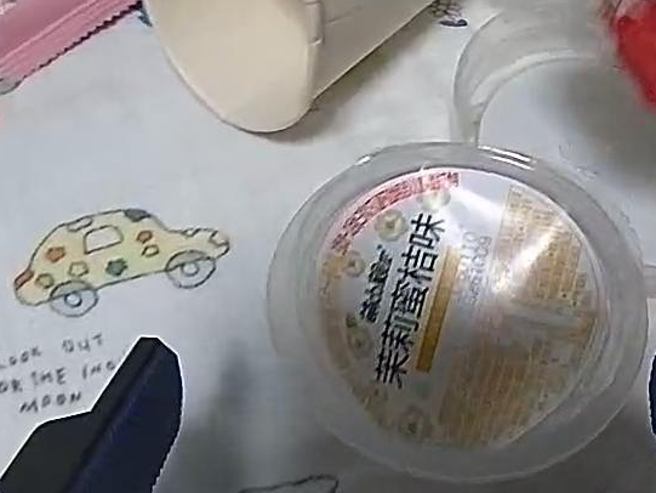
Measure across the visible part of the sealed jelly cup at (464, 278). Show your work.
True size ≈ 6.6 cm
Endpoints: (423, 477), (491, 149)
Size in the image = √((491 - 423)² + (477 - 149)²) = 335 px
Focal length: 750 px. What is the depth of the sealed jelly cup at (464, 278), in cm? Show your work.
Depth = focal length × true size / size in the image = 750 × 6.6 / 335 = 14.8 cm
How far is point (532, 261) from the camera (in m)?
0.14
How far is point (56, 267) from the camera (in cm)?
16.2
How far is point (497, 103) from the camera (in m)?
0.21
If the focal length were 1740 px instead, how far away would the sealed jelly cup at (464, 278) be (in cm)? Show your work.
Depth = focal length × true size / size in the image = 1740 × 6.6 / 335 = 34.3 cm
